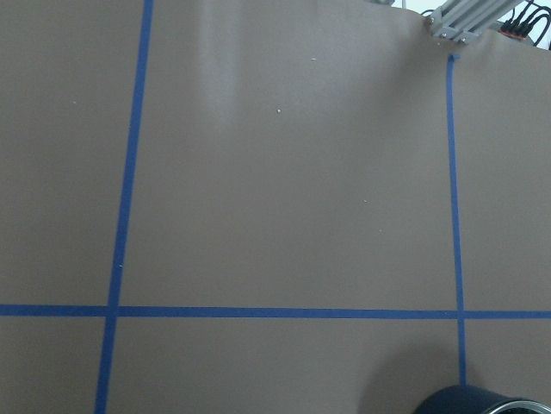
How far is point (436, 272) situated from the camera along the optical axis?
0.51 m

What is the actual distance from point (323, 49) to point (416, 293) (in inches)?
12.20

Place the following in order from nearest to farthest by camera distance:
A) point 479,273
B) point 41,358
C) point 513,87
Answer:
point 41,358, point 479,273, point 513,87

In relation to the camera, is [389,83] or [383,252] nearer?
[383,252]

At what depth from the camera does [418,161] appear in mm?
525

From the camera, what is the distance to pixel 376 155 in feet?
1.66

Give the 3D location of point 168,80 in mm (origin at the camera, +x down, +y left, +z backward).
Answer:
(-132, 150, -441)

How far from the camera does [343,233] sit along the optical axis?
1.565 feet

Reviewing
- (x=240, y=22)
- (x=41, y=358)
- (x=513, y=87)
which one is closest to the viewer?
(x=41, y=358)

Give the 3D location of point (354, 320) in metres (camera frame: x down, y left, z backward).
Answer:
(0.125, -0.048, -0.464)

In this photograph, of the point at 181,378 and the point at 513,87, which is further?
the point at 513,87

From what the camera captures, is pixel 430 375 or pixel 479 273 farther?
pixel 479 273

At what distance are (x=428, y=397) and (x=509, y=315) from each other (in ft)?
0.50

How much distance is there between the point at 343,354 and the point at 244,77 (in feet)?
1.06

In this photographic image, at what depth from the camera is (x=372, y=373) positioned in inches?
18.13

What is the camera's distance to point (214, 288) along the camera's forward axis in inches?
16.65

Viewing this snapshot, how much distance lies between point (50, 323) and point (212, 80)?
284mm

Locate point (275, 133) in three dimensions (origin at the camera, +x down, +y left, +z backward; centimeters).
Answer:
(-8.2, 3.9, -47.1)

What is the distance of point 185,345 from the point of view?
0.41 m

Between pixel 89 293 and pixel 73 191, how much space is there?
9.8 centimetres

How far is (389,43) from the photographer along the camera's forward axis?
53.7 cm

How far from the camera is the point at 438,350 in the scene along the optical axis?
490 millimetres

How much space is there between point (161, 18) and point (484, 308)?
0.50 metres
